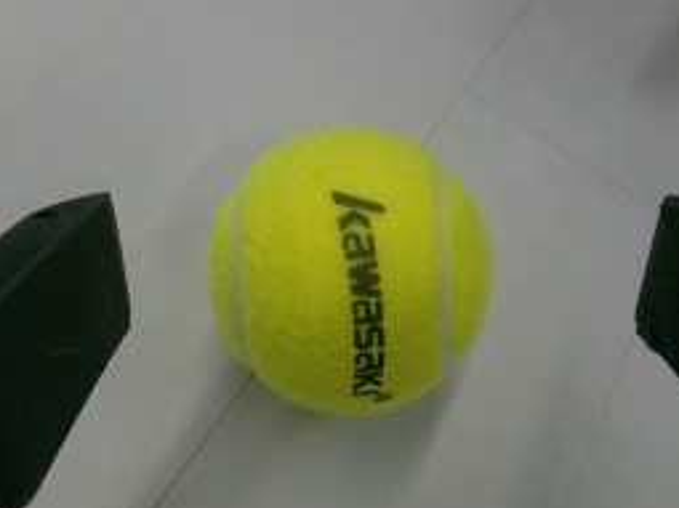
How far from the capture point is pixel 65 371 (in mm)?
75

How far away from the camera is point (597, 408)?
172 mm

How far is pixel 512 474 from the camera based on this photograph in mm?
158

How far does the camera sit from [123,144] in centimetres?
18.1

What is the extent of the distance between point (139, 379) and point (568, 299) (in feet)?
0.439

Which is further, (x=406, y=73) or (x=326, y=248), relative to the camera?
(x=406, y=73)

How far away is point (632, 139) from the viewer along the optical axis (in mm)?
227

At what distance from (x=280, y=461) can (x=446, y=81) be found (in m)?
0.151

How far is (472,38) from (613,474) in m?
0.169

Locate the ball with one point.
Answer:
(352,269)

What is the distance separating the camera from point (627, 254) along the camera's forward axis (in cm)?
20.1

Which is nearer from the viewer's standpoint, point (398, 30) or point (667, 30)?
point (398, 30)

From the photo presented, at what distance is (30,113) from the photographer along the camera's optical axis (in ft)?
0.590

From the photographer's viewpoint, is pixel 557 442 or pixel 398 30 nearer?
pixel 557 442

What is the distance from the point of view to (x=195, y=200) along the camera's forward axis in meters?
0.177

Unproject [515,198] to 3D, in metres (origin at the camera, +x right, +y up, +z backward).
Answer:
(0.062, 0.019, -0.202)

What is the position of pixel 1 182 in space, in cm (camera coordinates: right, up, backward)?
(-9.7, 2.1, -16.7)

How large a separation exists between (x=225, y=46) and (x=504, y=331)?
0.137 m
